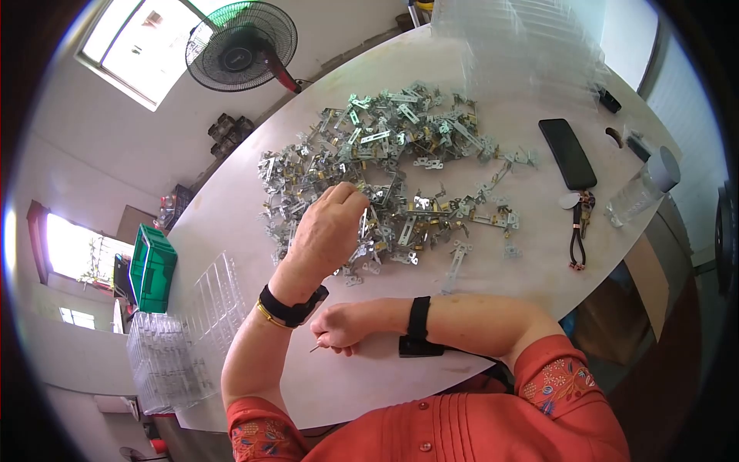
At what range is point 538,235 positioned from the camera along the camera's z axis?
1.077 ft

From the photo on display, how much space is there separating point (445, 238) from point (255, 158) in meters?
0.623

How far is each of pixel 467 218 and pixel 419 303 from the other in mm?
165

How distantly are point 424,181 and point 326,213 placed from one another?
0.719ft

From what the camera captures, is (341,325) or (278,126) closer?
(341,325)

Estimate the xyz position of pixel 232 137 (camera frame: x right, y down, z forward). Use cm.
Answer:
(-157.5, -114.2, 212.5)

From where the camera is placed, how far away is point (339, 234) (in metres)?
0.275

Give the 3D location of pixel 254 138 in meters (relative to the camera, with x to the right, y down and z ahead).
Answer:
(-0.419, -0.354, 0.703)

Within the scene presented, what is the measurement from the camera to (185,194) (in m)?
2.406

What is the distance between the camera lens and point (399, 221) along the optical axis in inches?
15.52

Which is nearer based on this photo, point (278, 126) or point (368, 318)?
point (368, 318)

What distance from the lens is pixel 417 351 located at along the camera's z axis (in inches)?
12.85

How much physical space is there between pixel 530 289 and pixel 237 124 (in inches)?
107.96

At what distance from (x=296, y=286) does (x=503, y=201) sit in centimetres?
33.6

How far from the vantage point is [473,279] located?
13.89 inches

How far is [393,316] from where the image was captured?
310mm

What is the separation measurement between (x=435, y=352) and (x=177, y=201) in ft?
10.664

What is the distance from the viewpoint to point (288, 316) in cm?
29.1

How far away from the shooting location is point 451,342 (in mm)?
289

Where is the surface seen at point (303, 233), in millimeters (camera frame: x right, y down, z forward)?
(-86, -7, 285)
